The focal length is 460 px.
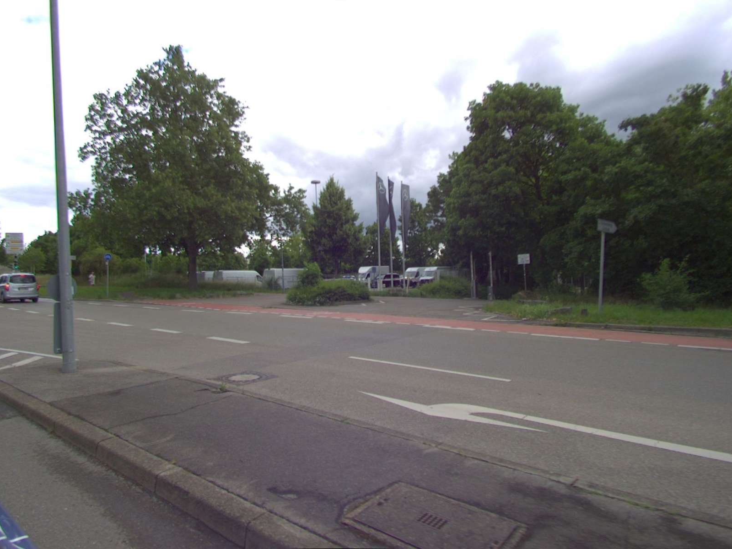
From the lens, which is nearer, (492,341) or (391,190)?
(492,341)

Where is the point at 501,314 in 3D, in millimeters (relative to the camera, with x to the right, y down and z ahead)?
(4920, 1436, 16979)

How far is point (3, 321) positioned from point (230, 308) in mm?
9342

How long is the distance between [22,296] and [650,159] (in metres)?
34.6

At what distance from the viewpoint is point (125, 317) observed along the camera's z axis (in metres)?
18.7

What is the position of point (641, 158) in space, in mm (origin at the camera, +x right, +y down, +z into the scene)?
(11992, -4909, 20577)

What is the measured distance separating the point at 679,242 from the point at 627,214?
2222 mm

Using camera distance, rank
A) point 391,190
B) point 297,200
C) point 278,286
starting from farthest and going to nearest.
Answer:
point 278,286 → point 297,200 → point 391,190

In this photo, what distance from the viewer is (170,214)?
1089 inches

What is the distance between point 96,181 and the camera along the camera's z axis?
31.1 metres

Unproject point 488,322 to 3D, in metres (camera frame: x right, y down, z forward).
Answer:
(3.98, 1.52, 15.10)

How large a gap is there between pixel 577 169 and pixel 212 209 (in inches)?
839

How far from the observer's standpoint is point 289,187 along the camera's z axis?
1427 inches

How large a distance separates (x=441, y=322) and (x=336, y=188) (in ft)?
100

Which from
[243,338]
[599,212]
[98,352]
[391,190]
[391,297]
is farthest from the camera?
[391,190]

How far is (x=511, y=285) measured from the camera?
55.8 metres

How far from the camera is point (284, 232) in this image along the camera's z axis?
36.7m

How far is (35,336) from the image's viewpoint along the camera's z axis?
12483 millimetres

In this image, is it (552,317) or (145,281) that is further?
(145,281)

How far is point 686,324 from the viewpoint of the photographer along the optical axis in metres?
12.5

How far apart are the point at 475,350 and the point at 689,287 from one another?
9536mm

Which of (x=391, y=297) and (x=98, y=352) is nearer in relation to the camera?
(x=98, y=352)

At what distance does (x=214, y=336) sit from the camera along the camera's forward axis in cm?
1196
